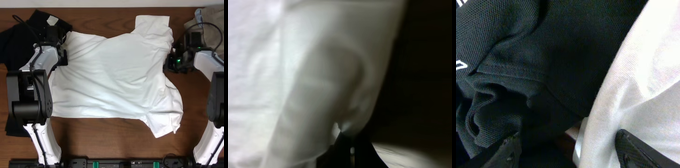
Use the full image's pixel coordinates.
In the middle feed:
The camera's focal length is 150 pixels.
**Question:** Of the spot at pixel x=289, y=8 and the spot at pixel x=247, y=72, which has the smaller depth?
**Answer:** The spot at pixel x=289, y=8.

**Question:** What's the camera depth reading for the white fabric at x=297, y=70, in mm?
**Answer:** 109 mm.

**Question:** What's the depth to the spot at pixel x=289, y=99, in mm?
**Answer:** 120 mm.

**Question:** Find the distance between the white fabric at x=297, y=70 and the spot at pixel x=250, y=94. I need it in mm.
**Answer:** 68 mm.

